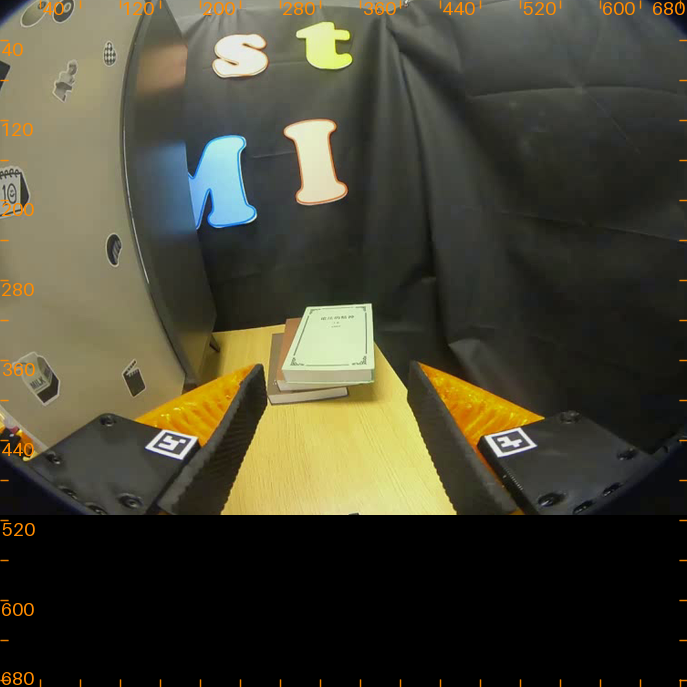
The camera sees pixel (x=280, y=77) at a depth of 752 mm.
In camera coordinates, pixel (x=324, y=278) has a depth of 889 mm.
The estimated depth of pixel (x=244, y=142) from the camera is 759 mm.
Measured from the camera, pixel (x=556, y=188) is 500 mm away.
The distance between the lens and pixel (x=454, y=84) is 621 mm.
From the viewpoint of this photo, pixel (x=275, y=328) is 811 mm away.
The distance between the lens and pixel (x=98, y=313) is 210 mm.
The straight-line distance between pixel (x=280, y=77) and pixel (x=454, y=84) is 538 mm.
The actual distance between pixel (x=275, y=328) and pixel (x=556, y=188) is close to 839 mm.
